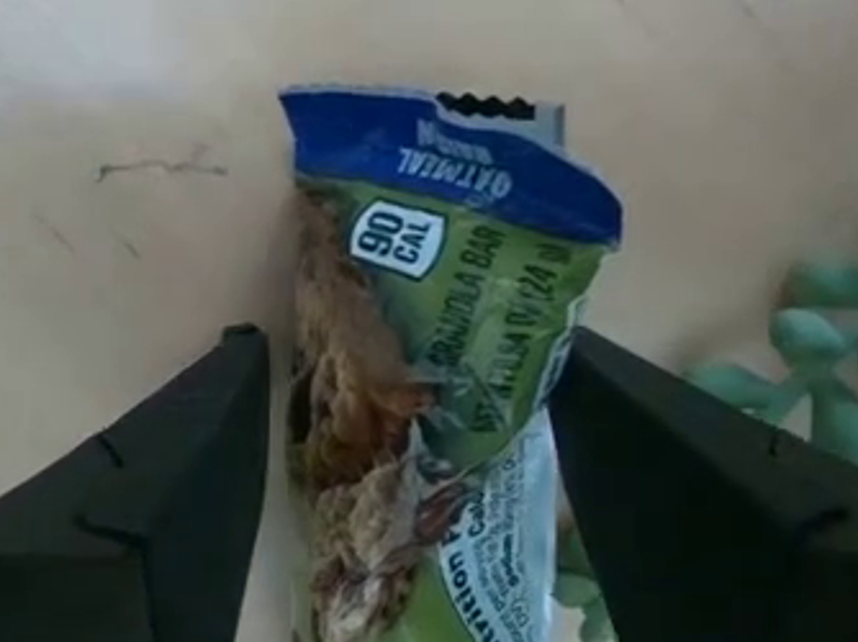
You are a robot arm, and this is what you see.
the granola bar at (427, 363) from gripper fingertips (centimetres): 2
